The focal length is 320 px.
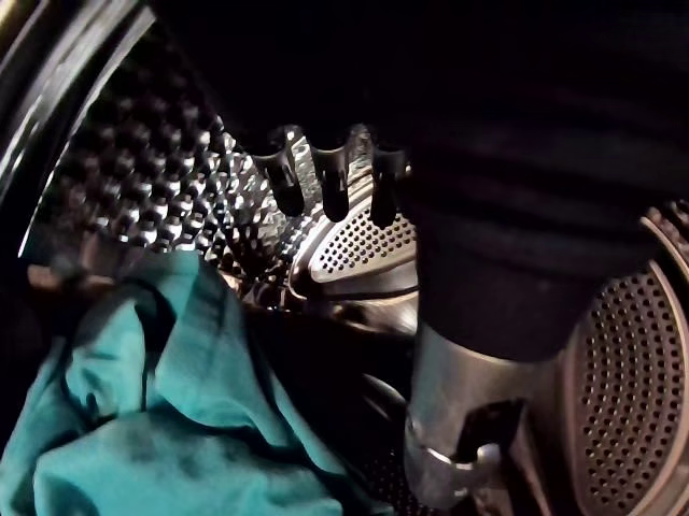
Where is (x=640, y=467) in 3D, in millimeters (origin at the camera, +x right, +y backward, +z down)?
(267, -302, 187)

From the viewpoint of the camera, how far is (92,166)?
0.194 m

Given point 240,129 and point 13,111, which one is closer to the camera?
point 240,129

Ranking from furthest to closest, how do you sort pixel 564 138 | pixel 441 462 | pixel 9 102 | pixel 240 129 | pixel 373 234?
pixel 373 234, pixel 9 102, pixel 441 462, pixel 240 129, pixel 564 138

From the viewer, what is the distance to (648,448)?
0.302 metres

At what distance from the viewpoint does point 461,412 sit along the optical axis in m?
0.083

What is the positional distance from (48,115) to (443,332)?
0.627 feet

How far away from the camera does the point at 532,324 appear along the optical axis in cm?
6.5

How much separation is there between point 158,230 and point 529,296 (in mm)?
296

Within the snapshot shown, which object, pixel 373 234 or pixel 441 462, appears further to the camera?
pixel 373 234

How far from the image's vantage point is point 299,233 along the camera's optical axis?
1.709 ft

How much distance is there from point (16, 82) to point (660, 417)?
19.70 inches

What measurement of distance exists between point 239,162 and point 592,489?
1.498ft

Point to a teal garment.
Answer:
(151, 431)

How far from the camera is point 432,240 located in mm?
63

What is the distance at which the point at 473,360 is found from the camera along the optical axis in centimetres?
7.2

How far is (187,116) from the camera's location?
22.9 cm

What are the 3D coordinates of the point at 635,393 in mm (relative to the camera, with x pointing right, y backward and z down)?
(271, -313, 122)
